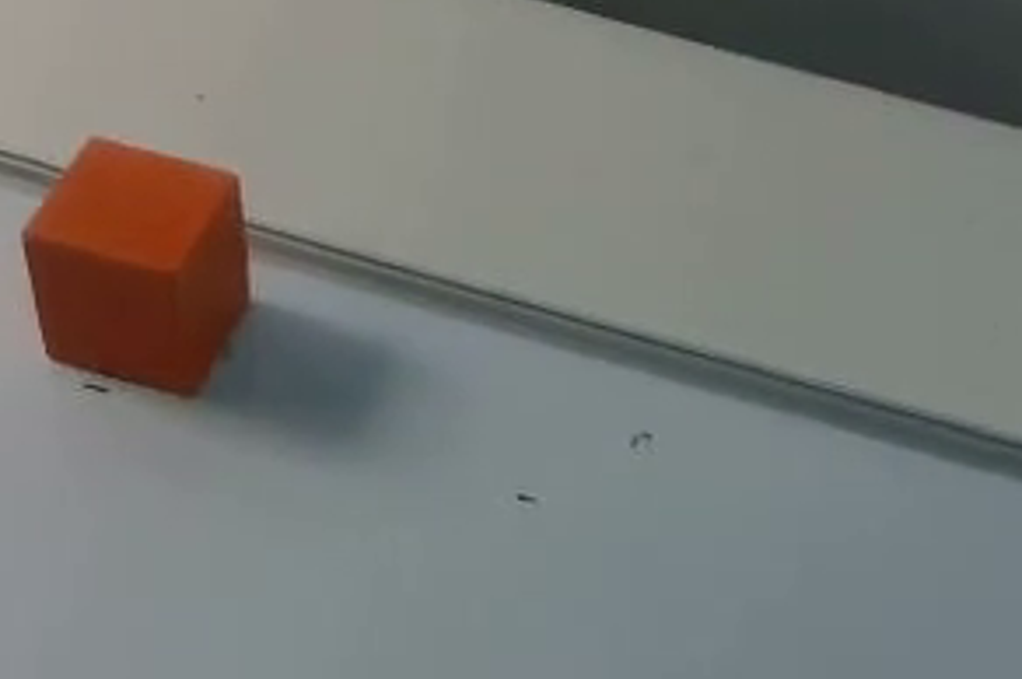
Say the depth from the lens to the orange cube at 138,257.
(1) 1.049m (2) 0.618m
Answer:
(2) 0.618m
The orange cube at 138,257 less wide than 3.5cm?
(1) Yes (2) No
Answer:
(2) No
